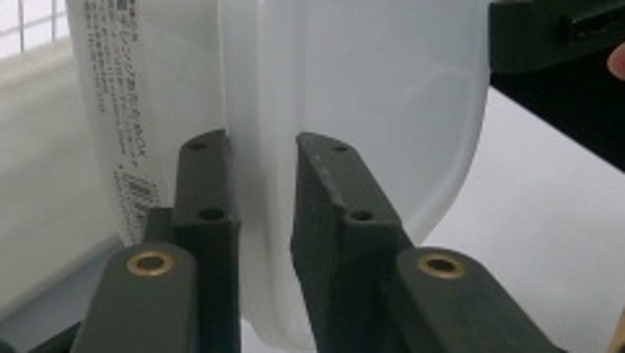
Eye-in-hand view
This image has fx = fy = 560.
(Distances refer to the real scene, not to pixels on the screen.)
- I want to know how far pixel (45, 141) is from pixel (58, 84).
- 5.4 centimeters
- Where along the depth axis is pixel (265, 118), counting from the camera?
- 12.0 centimeters or so.
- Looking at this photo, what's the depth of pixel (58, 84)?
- The depth is 34.6 centimeters.
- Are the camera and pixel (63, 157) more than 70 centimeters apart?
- no
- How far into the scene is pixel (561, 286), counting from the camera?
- Somewhere near 39.9 centimeters.
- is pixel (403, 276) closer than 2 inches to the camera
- no
